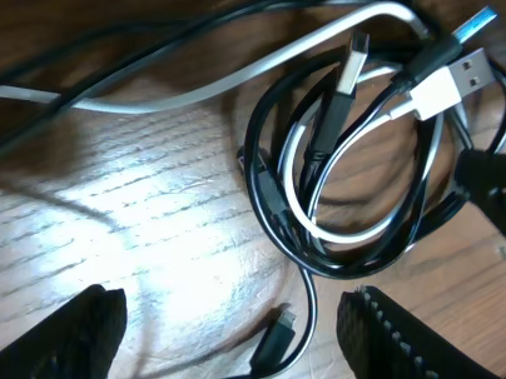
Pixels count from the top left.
Query: Were the wrist camera rolled upside down about its lens axis, would the coil located at <368, 154> show up to the left or right of the small black plug located at <276, 340>?
Result: left
Query: To drag a selection box from the center of the small black plug located at <276, 340> to the center of the coil located at <368, 154> in top-origin pixel coordinates, would the y displacement be negative or positive?
Result: negative
Query: As the wrist camera sees it, which direction, right or left, takes the gripper away from contact with the coil located at <368, 154>?
Result: left
Query: After rotating the image 180 degrees, would the coil located at <368, 154> be shown lower than the small black plug located at <276, 340>?
Result: yes
